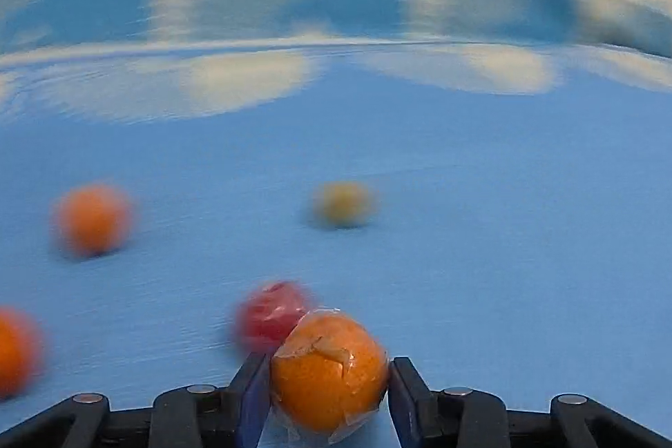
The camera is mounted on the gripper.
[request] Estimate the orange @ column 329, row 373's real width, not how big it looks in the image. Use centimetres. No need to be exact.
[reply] 3 centimetres.
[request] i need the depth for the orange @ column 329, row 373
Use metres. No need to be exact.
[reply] 0.13 metres.
